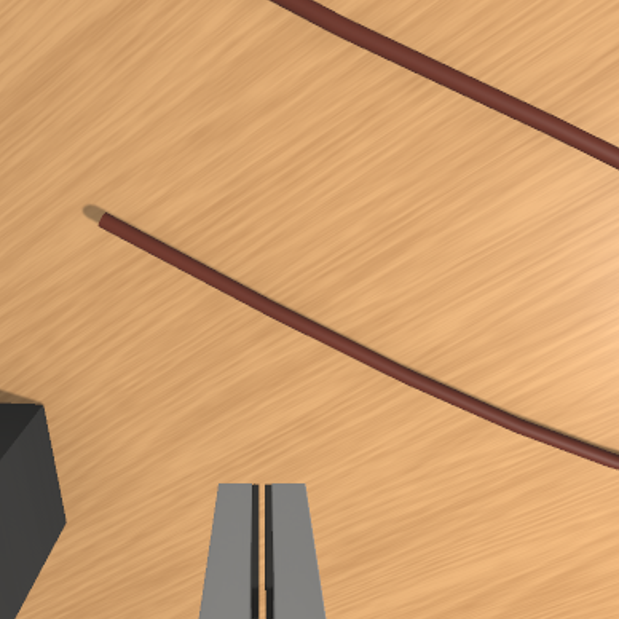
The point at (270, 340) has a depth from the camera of 196 mm.
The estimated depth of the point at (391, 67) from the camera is 160 mm.
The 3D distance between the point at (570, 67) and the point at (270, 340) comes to 119 mm.
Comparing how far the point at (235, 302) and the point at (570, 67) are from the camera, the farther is the point at (235, 302).
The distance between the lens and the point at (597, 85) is 161 mm.
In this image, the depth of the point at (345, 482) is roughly 220 mm.
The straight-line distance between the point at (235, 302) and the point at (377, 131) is 70 mm.
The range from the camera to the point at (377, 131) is 167 mm.
